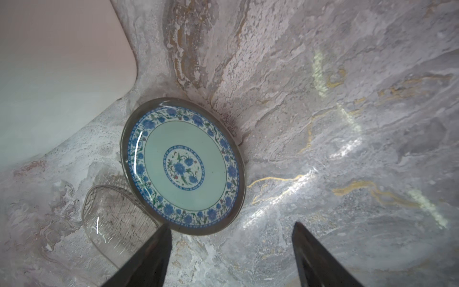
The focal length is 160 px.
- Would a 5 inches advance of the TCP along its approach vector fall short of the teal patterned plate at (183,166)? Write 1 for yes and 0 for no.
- 0
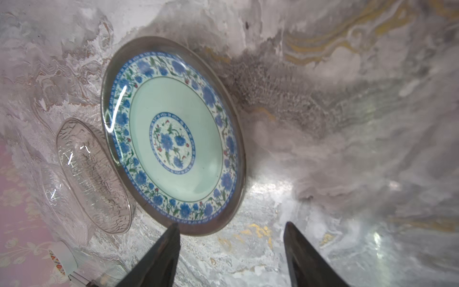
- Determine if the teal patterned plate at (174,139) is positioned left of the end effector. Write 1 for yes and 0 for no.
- 1
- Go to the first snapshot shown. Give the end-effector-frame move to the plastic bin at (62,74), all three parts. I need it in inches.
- left 8.3 inches, up 2.6 inches and forward 5.9 inches
